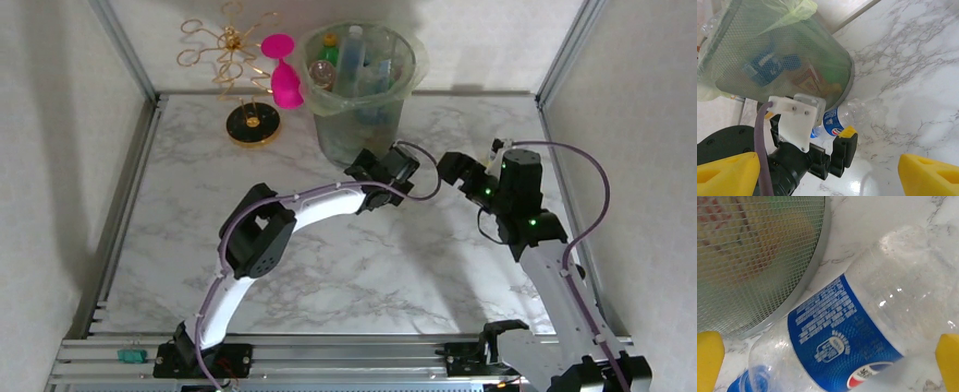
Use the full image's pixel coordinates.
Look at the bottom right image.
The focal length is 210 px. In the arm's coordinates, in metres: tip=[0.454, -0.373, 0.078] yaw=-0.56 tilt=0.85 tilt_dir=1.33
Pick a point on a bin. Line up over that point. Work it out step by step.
Bin: at (736, 229)
Spot straight below the gripper: (832, 343)
Offset right in the image ≈ -0.033 m
Offset up in the image ≈ 0.048 m
Image right, in the arm's axes = (cos(yaw), sin(yaw)) = (cos(-0.56), sin(-0.56)) = (0.847, -0.531)
Image up, in the arm's axes = (-sin(yaw), cos(yaw)) = (0.531, 0.847)
Move = offset right × image right + offset up × image up = -0.033 × (0.847, -0.531) + 0.048 × (0.531, 0.847) = (-0.002, 0.058) m
New position = tip + move = (0.454, -0.373) + (-0.002, 0.058) = (0.452, -0.315) m
Distance to move = √((-0.002)² + 0.058²) = 0.058 m
Lined up already (within 0.02 m)? 0.058 ≥ 0.02, so no
